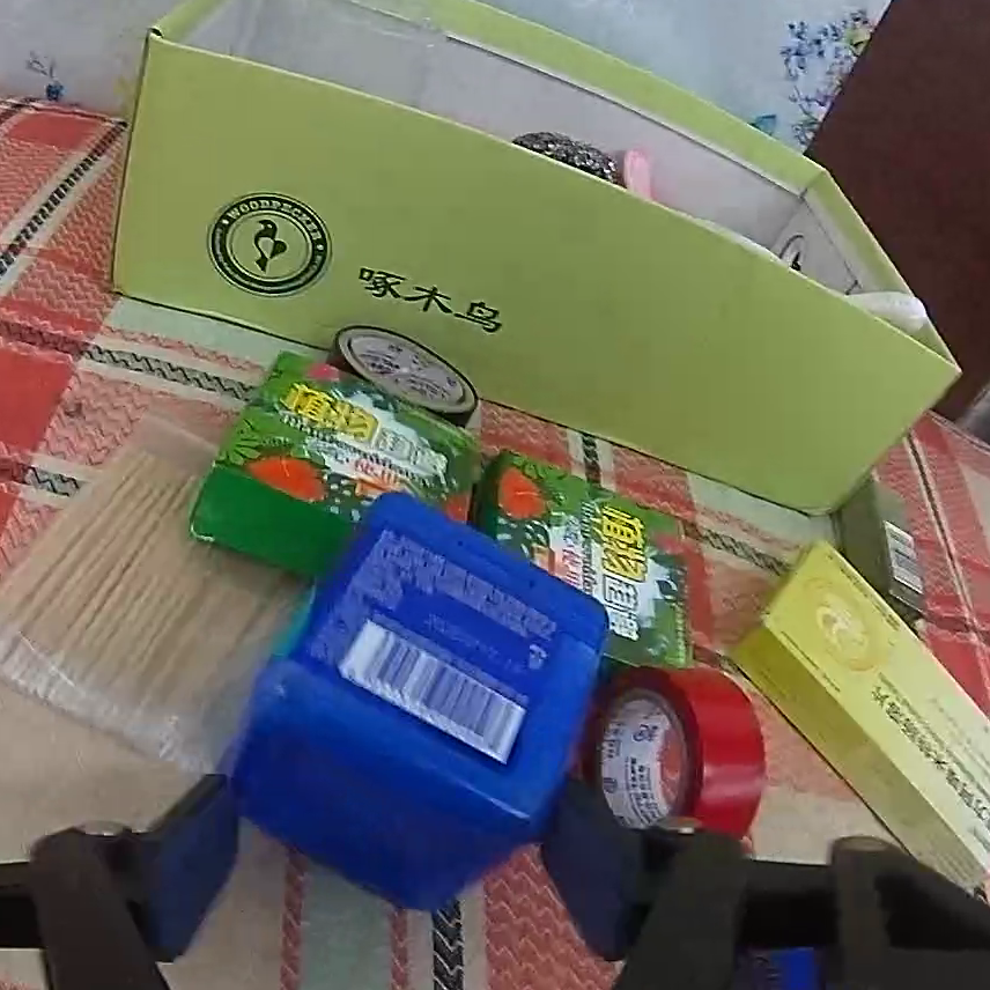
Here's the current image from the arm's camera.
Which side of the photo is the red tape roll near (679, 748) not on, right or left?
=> left
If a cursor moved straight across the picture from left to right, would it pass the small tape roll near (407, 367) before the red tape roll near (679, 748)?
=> yes
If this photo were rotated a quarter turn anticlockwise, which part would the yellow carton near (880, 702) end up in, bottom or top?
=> top
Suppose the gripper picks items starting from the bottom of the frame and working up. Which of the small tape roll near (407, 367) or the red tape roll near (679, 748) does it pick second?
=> the small tape roll
